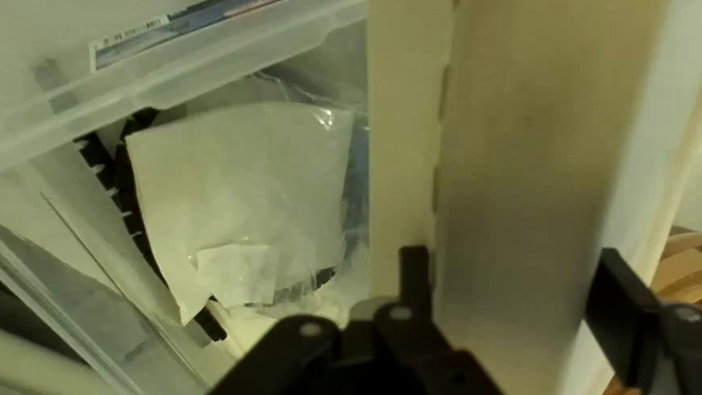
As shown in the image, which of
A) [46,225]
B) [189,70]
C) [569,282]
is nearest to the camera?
[569,282]

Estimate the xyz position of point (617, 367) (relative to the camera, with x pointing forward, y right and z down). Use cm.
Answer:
(13.6, 6.4, 4.1)

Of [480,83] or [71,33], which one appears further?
[71,33]

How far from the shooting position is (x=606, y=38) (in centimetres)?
11.1

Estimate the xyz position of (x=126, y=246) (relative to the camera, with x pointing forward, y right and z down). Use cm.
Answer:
(34.5, -12.7, 2.8)

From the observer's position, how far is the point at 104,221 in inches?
13.13

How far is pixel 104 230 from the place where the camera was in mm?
335

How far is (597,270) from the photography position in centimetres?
15.0

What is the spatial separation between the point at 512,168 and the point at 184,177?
242mm

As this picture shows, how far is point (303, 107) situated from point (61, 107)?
157 mm

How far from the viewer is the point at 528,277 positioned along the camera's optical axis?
0.145 m

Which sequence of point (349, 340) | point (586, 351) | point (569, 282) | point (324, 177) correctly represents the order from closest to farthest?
point (349, 340) → point (569, 282) → point (586, 351) → point (324, 177)

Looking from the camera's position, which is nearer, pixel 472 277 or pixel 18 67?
pixel 472 277

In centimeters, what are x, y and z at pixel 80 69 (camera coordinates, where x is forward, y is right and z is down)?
(26.4, -11.4, -5.4)

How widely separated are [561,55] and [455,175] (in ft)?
0.121

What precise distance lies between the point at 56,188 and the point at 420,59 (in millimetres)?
245

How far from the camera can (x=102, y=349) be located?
0.869 ft

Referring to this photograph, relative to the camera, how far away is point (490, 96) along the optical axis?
0.407ft

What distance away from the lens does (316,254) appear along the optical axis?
0.404m

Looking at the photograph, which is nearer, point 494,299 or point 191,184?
point 494,299

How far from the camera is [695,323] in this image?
11.6cm

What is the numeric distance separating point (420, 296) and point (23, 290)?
0.166 metres

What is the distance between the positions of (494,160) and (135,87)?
0.118m
